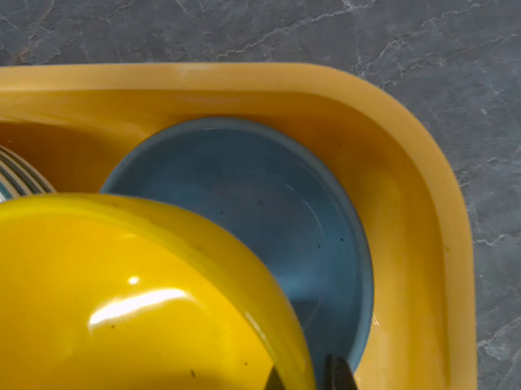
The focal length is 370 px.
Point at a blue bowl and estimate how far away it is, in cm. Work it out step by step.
Pixel: (225, 168)
Opposite edges: (160, 132), (371, 316)
Apparent span = √((371 - 160)² + (316 - 132)²) = 280 px
True span ≈ 10.1 cm
Depth = focal length · true span / apparent span = 370 · 10.1 / 280 = 13.3 cm
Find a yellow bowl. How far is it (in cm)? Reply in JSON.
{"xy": [86, 328], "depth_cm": 11.6}
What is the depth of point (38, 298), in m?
0.10
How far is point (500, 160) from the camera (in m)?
0.16
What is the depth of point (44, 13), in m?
0.21
